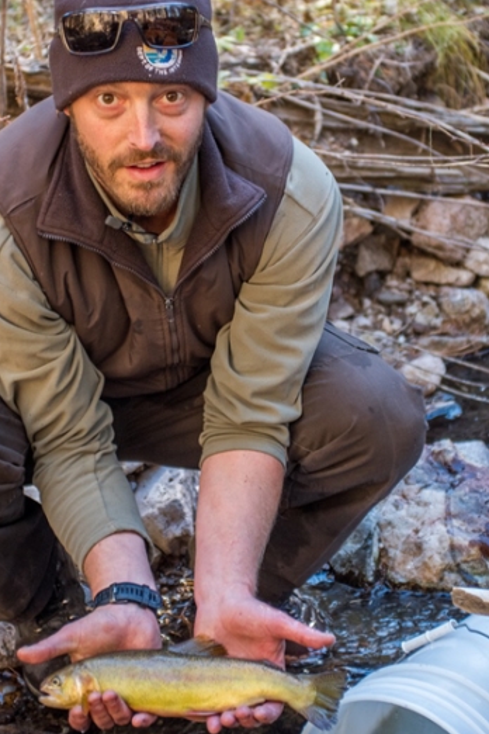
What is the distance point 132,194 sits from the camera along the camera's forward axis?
2817 millimetres

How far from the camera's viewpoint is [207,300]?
3.02 metres

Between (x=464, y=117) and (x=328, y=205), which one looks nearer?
(x=328, y=205)

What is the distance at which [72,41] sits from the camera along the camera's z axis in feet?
8.95

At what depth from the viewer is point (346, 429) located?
10.1 feet

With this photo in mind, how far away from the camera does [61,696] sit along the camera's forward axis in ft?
8.49

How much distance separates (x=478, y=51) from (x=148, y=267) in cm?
358

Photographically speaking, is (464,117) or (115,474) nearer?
(115,474)

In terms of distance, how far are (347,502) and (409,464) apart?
0.20 m

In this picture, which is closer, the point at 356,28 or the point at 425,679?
the point at 425,679

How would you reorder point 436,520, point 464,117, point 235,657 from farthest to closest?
point 464,117, point 436,520, point 235,657

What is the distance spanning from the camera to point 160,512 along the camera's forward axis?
396cm

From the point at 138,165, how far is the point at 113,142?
0.27 ft

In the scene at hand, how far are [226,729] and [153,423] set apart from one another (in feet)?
2.85

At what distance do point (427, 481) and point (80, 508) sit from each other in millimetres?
1680

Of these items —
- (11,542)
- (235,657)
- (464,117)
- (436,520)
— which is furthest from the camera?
(464,117)

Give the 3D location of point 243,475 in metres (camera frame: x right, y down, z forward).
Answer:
(0.00, 0.27, 2.95)

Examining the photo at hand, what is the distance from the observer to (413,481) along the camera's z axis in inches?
166

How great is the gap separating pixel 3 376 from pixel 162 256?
501 mm

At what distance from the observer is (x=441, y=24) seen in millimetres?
5449

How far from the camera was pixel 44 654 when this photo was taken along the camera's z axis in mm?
2653

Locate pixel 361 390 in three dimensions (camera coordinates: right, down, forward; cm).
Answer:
(30, 6, 311)

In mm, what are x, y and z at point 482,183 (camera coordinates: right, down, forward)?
(1100, -849, 5548)
